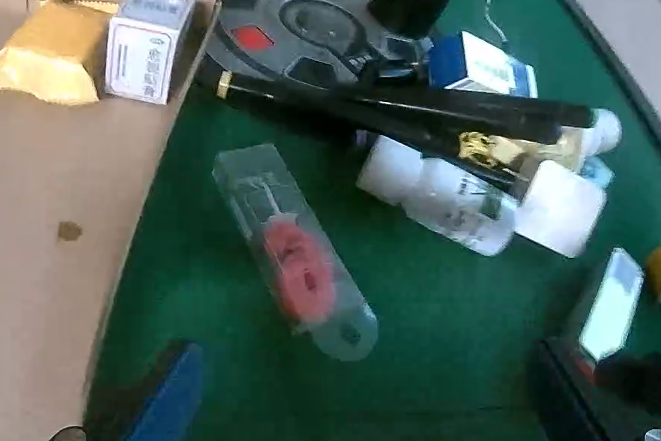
Imagine someone sliding the shallow cardboard box located at (27, 204) over to the white bottle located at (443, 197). Right or left, in the image?
=> right
Is the white bottle too wide to go between the gripper's fingers at their full opening of 7.5 cm?
=> No
